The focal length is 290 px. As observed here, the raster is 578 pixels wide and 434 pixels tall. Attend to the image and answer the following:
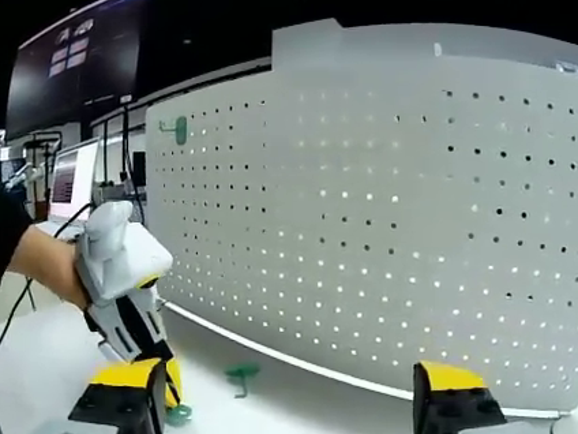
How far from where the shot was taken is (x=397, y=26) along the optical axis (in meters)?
2.313

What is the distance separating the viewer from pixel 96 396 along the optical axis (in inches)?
2.53

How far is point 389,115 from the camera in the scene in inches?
9.91

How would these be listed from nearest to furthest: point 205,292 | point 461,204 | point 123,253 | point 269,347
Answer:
point 123,253, point 461,204, point 269,347, point 205,292

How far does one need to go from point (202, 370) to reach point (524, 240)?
39.9 cm

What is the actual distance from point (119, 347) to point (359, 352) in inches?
10.09

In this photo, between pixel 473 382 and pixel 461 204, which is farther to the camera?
pixel 461 204

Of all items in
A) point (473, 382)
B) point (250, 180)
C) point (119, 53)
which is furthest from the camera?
point (119, 53)

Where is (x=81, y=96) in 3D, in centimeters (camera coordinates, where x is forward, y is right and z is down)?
(54.3, -51.9, -31.4)

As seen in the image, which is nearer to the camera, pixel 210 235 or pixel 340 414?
pixel 340 414

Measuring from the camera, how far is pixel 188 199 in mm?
415

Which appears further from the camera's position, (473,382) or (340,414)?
(340,414)

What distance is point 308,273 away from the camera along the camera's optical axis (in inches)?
12.74

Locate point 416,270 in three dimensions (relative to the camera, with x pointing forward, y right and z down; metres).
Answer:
(0.259, 0.124, 0.051)

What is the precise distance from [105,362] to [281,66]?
10.268ft

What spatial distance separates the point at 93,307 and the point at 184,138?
11.06 inches

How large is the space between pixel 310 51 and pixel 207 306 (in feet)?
9.714

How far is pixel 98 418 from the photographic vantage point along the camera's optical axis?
55 millimetres

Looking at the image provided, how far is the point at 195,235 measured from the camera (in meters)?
0.420

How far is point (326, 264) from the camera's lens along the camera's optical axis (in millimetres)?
311

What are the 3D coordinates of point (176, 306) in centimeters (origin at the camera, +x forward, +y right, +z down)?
(49.9, -21.2, 16.8)

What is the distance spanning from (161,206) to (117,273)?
282mm

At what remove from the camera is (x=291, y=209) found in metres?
0.324
